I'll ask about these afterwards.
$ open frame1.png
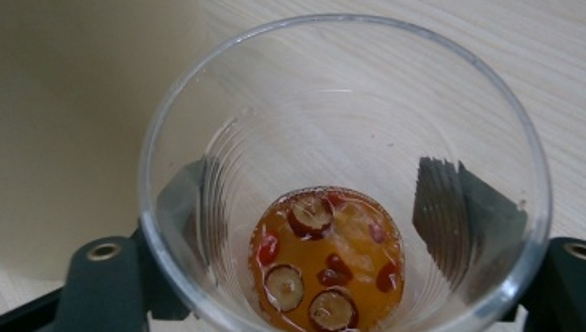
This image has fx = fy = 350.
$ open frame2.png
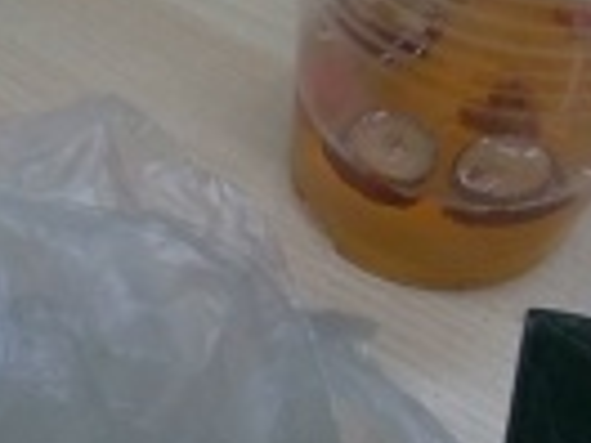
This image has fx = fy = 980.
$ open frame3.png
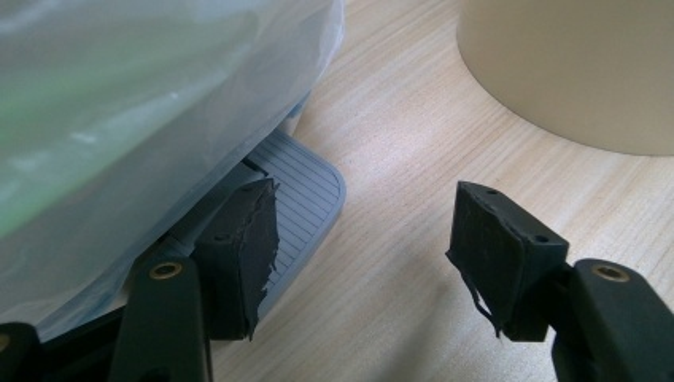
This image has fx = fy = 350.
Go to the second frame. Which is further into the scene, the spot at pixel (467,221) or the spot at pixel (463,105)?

The spot at pixel (467,221) lies farther out.

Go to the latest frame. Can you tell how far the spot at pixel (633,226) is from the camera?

About 4.9 in from the camera.

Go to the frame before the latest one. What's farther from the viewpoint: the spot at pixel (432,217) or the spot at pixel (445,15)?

I'd go with the spot at pixel (432,217).

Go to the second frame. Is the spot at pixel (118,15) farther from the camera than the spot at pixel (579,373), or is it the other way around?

The spot at pixel (118,15) is the farther one.

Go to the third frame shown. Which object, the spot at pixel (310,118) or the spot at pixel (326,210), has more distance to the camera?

My answer is the spot at pixel (310,118).

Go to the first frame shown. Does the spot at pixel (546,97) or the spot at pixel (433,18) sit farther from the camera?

Farther: the spot at pixel (433,18)

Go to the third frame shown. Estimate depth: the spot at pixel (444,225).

Looks like 4.9 in.

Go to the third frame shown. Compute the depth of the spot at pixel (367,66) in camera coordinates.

About 6.7 in from the camera.

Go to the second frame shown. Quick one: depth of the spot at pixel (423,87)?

Around 5.3 in.

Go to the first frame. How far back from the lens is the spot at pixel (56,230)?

About 4.7 in.

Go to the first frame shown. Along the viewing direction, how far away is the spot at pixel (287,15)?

Approximately 9.5 in.

